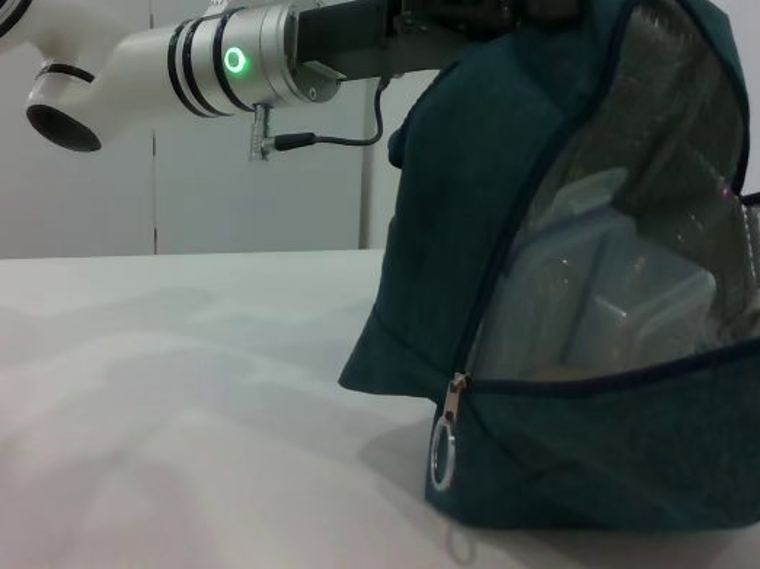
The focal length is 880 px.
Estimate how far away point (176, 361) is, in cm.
58.3
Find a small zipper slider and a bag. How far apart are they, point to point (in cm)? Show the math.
Small zipper slider: at (444, 431), depth ≈ 38.3 cm
Bag: at (561, 431), depth ≈ 34.4 cm
Offset across the image ≈ 4.1 cm
Depth offset = 38.3 − 34.4 = 3.9 cm
Straight-line distance = √(offset across the image² + depth offset²) = √(4.1² + 3.9²) = 5.7 cm
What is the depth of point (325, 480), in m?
0.456
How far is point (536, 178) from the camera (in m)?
0.350
